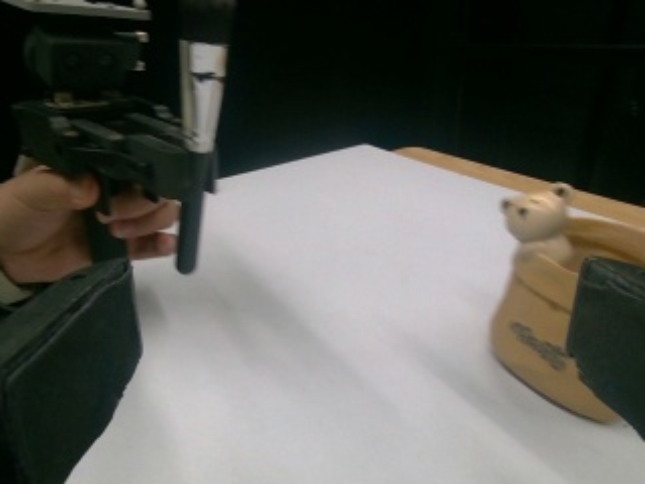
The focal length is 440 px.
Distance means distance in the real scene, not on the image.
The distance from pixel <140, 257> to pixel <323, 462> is 17.8 cm.
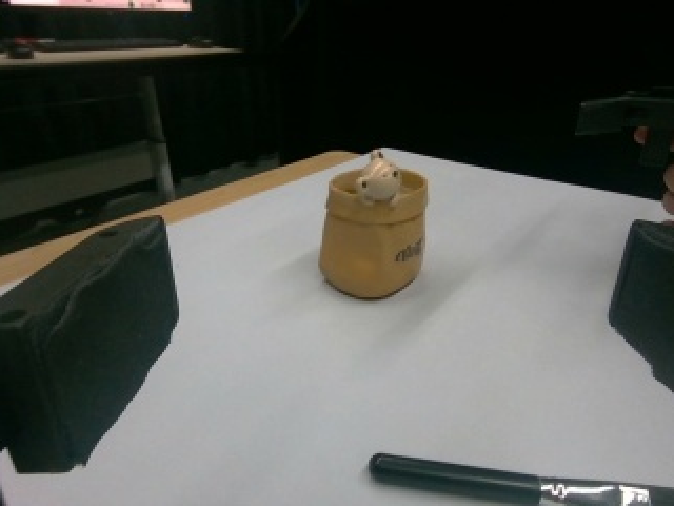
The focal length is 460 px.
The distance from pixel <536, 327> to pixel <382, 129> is 103.5 cm.
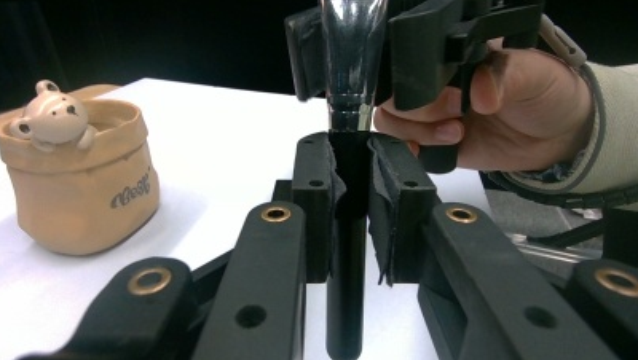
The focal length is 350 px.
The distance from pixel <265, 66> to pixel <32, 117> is 76.3 cm.
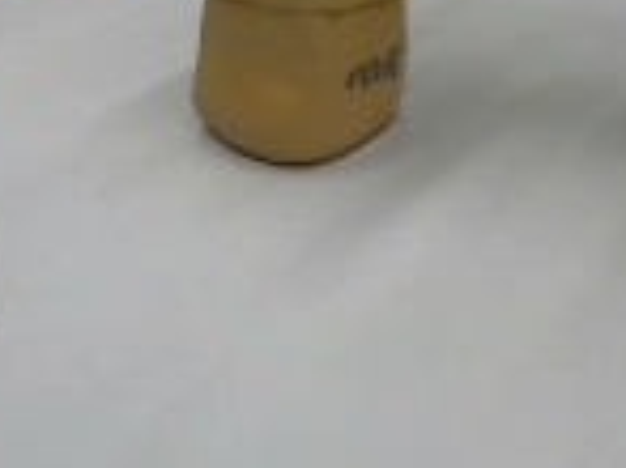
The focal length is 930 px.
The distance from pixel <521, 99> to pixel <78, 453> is 25.0 cm.
